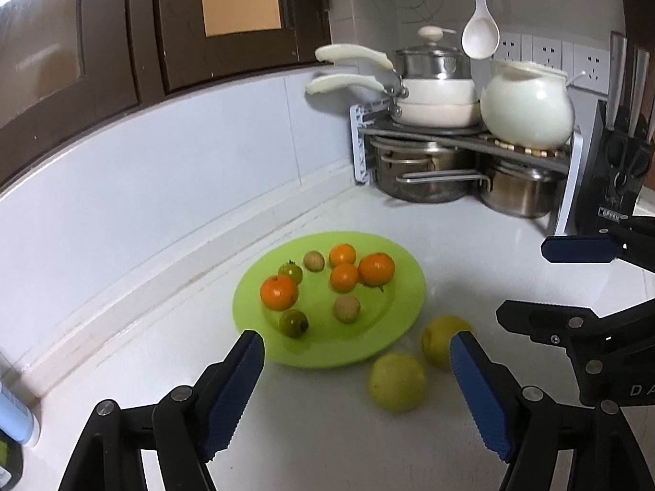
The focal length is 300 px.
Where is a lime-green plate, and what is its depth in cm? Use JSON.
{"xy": [399, 306], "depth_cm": 30.4}
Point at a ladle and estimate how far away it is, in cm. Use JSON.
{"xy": [480, 35], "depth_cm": 36.5}
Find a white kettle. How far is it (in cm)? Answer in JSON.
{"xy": [528, 107], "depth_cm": 31.4}
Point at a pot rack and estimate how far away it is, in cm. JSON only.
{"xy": [456, 138], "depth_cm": 42.1}
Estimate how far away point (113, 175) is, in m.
0.259
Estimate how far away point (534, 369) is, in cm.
23.0
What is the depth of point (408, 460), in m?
0.184
